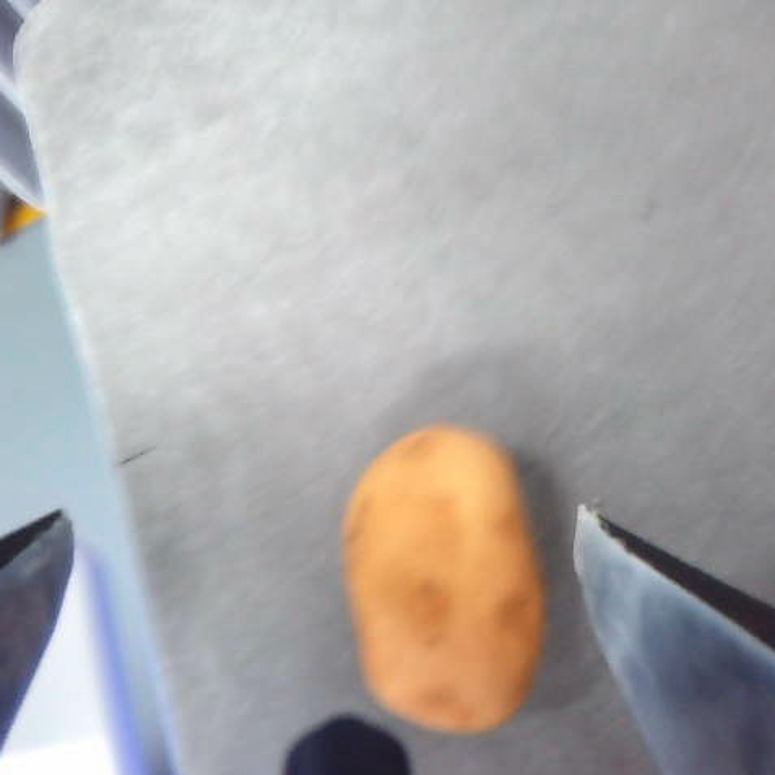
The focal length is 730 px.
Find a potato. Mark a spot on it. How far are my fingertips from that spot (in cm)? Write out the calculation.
Where the fingertips would meet: pixel (337, 529), depth ≈ 13.4 cm
Potato: pixel (439, 548), depth ≈ 22.1 cm
Forward = object depth − fingertip depth = 22.1 − 13.4 = 8.7 cm
Right of the fingertips ≈ 3.1 cm
Down from the fingertips ≈ 2.3 cm
Distance = √(forward² + right² + down²) = √(8.7² + 3.1² + 2.3²) = 9.5 cm
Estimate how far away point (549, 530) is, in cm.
27.0
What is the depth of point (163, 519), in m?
0.319
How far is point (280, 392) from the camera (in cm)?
32.6
